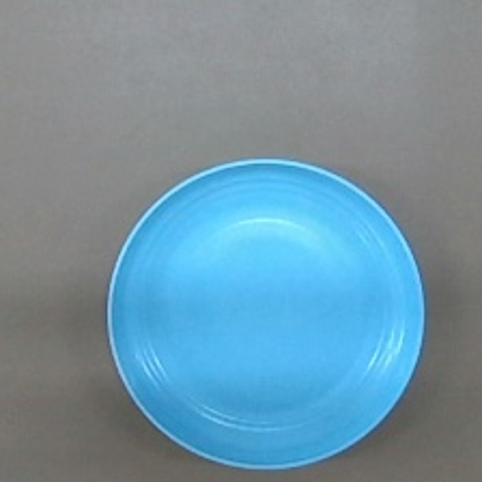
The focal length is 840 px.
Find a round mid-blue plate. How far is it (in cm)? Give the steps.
Pixel: (263, 291)
Opposite edges: (108, 314), (422, 314)
Apparent size = 422 − 108 = 314 px
Actual size ≈ 19.4 cm
Distance = focal length × actual size ÷ apparent size = 840 × 19.4 ÷ 314 = 51.9 cm
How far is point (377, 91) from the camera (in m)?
0.53
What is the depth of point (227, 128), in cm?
53.5
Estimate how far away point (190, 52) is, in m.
0.53
